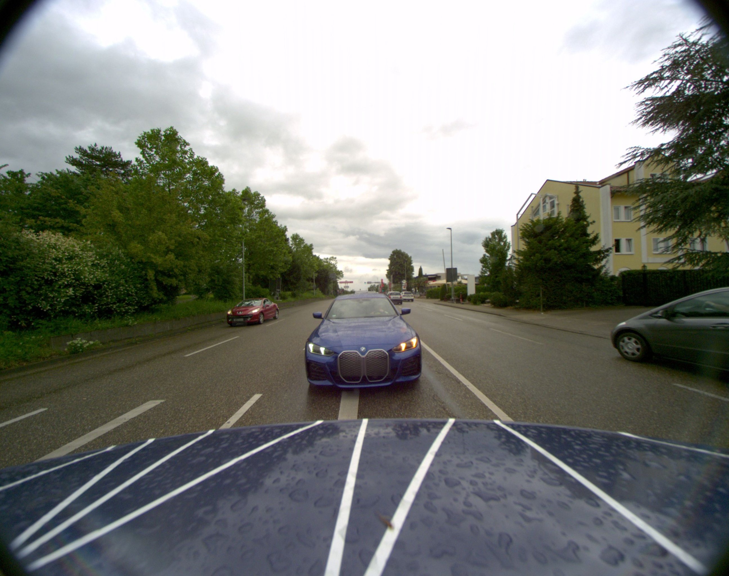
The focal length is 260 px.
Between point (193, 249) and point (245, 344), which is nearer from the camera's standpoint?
point (245, 344)

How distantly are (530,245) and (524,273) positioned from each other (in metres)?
1.88

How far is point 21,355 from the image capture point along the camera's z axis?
21.4 ft

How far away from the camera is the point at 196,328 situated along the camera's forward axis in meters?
13.1

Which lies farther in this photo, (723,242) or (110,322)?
(110,322)

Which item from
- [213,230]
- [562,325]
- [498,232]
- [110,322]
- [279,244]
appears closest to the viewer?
[110,322]

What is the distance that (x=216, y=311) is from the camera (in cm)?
1525

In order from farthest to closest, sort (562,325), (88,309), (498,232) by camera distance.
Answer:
1. (498,232)
2. (562,325)
3. (88,309)

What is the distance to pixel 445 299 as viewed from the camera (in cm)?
3334

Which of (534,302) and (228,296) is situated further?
(228,296)

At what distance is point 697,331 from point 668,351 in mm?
537

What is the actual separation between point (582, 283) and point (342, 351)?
712 inches

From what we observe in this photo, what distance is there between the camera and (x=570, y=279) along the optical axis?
586 inches

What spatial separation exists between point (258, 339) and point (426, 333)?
6251 mm

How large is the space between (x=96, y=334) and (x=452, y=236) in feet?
98.9

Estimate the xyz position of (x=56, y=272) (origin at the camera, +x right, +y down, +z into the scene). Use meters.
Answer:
(-9.13, -0.55, 7.56)

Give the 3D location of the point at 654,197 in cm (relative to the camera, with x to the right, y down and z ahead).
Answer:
(1072, -347, 953)

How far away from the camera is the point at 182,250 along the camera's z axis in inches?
520

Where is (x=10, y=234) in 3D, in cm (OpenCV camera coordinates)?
(-938, -149, 675)

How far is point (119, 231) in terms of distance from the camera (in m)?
10.7

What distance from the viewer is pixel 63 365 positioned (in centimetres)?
696

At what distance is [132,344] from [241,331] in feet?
13.6

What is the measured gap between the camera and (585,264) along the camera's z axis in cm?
1490
